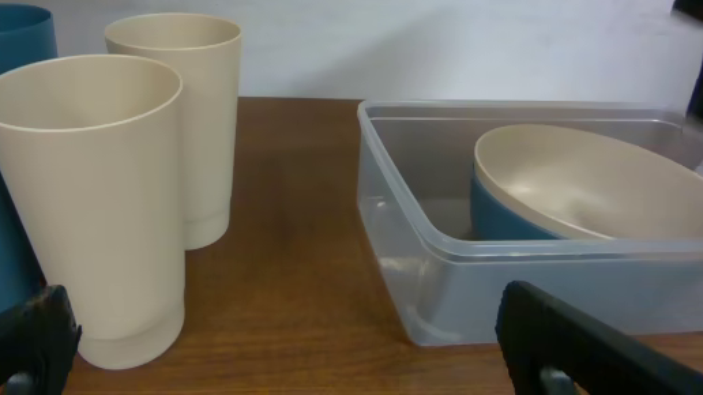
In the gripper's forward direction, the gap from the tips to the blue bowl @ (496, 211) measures 19cm.
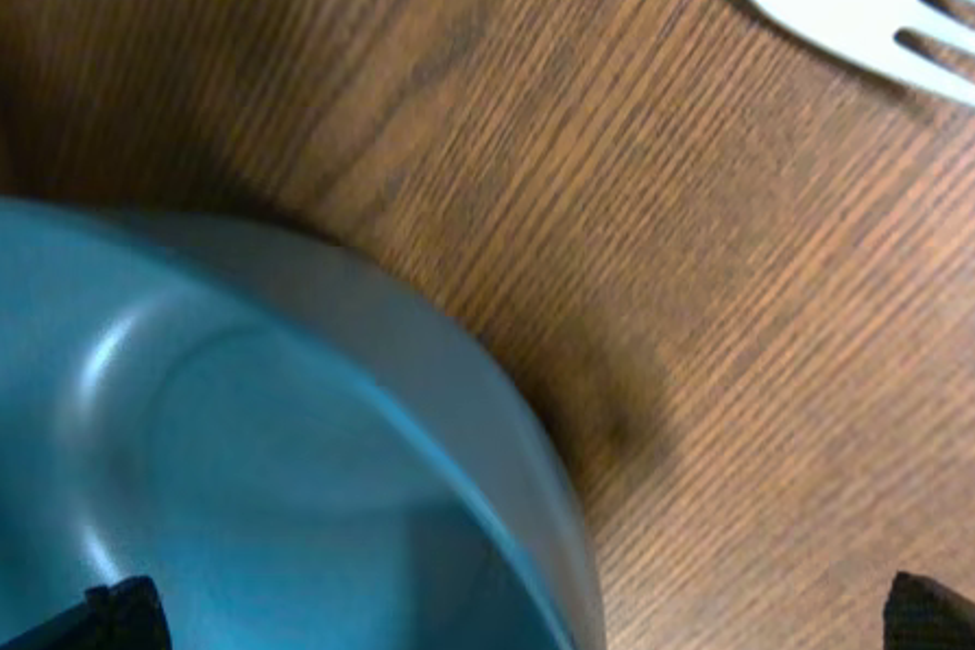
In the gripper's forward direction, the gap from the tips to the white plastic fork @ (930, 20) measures 5cm.
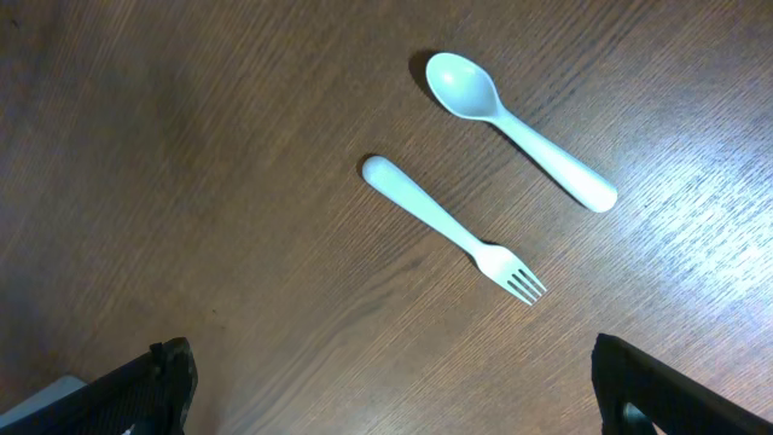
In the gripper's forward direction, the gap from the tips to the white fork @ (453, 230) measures 19cm.
